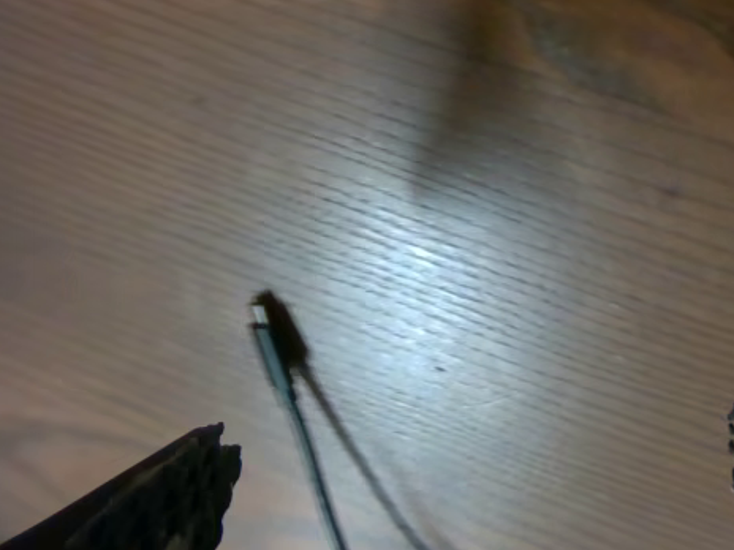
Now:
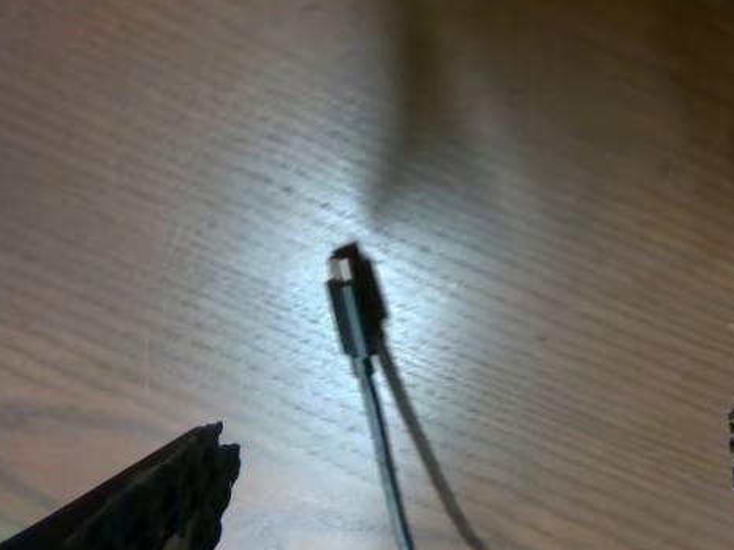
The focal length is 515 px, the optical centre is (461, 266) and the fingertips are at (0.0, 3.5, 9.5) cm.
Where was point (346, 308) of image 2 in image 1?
[263, 347]
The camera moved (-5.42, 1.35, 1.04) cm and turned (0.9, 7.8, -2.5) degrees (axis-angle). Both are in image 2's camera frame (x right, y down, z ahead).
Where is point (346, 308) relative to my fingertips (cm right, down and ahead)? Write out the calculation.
Same point in image 1: (263, 347)
Lens distortion: small
With the camera's turn undone = (263, 347) rotated by (-0.9, -7.8, 2.5) degrees = (173, 350)
Parallax in x = 173 − 346 = -173 px
Pixels from centre = 173 − 461 = -288 px
Depth = (focal length × move right − pixels from centre × move ahead) / parallax = (515 × (-5.42) − (-288) × 1.04) / (-173) = (-2791.3 − (-299.52)) / (-173) = -2491.78 / (-173) = 14.4 cm
Right of the camera = (x − centre x) × depth / focal length = (346 − 461) × 14.4 / 515 = -3.2 cm
Down from the camera = (y − centre y) × depth / focal length = (308 − 266) × 14.4 / 515 = 1.2 cm
Offset = (right, down, depth) − fingertips = (-3.2, 1.2, 14.4) − (0.0, 3.5, 9.5) = (-3.2, -2.3, 4.9) cm
Is that point where the fingertips would close? no
